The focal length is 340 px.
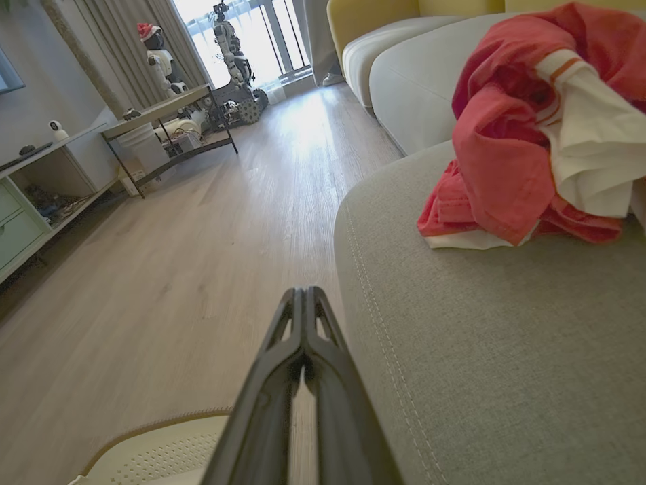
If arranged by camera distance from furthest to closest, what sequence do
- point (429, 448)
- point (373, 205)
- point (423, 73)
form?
point (423, 73)
point (373, 205)
point (429, 448)

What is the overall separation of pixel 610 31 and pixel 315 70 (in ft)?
10.999

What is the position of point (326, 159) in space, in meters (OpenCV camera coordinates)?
(0.017, -0.399, 1.638)

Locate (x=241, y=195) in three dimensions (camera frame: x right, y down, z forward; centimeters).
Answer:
(-40.0, -22.8, 163.2)

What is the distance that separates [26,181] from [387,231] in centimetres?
246.5

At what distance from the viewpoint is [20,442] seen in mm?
756

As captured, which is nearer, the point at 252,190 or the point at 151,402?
the point at 151,402

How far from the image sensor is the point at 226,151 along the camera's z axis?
98.65 inches

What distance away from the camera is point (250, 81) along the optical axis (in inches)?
127.67

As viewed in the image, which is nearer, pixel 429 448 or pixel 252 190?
pixel 429 448

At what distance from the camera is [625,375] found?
0.176 m

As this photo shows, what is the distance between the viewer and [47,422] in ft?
2.578

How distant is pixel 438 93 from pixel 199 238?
3.368 feet

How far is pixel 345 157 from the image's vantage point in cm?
156.8

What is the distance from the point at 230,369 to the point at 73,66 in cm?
312.3

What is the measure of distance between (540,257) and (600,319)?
58mm

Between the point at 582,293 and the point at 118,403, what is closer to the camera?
the point at 582,293

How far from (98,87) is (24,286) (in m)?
1.711

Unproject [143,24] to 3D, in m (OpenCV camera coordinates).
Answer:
(-1.669, -2.034, 3.010)

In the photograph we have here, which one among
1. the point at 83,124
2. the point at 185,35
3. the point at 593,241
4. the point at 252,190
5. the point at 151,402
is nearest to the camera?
the point at 593,241

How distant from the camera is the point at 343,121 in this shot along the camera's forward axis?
81.45 inches

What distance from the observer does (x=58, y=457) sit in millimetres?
684

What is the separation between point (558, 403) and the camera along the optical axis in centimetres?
17.9
